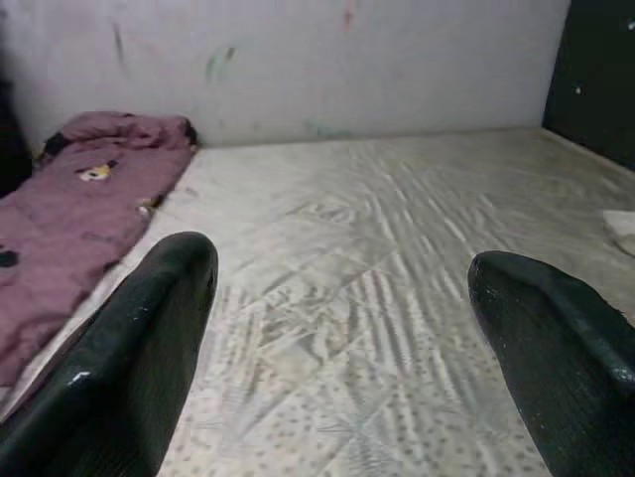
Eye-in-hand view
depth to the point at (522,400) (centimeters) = 8.2
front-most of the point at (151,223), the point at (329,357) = point at (329,357)
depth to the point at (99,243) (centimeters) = 84.5
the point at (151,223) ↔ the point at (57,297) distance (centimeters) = 30.9
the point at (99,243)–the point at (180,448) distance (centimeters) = 52.9
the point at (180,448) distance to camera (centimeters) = 47.5
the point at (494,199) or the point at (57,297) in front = point at (57,297)
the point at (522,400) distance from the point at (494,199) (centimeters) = 100.4
